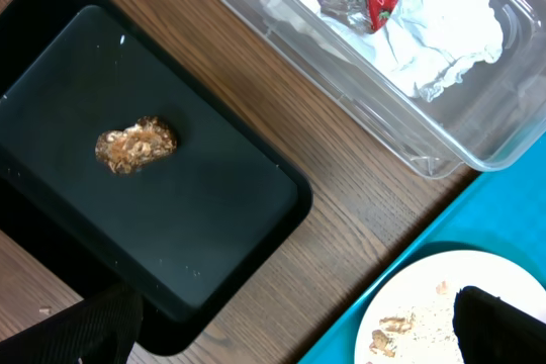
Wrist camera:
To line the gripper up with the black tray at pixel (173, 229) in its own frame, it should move 11.2 centimeters left and 9.4 centimeters down.
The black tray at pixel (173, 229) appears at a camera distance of 29.4 centimeters.
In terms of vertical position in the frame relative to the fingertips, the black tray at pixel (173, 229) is further up.
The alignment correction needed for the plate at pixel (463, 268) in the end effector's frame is 14.9 centimeters right and 12.7 centimeters down.
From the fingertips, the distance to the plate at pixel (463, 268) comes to 25.4 centimeters.
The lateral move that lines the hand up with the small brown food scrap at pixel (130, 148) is 13.6 centimeters left.
